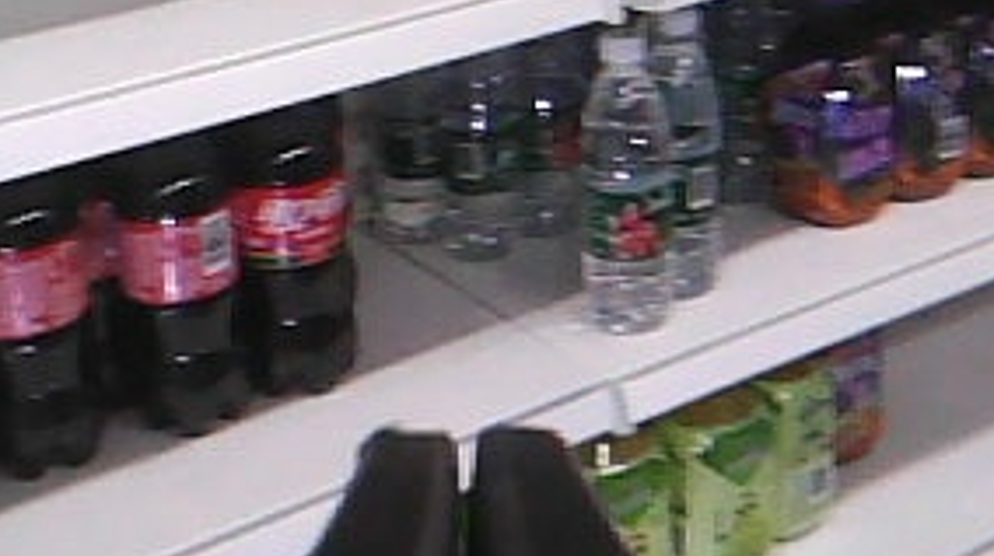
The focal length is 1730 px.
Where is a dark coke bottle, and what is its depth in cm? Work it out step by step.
Position in the image: (285, 159)
Opposite edges: (240, 252), (349, 244)
Size in pixels = √((349 - 240)² + (252 - 244)²) = 109 px
Real size ≈ 7.4 cm
Distance from the camera = focal length · real size / size in pixels = 1730 · 7.4 / 109 = 117.4 cm
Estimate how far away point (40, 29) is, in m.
1.045
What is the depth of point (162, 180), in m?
1.106
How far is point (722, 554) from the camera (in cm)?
136.0
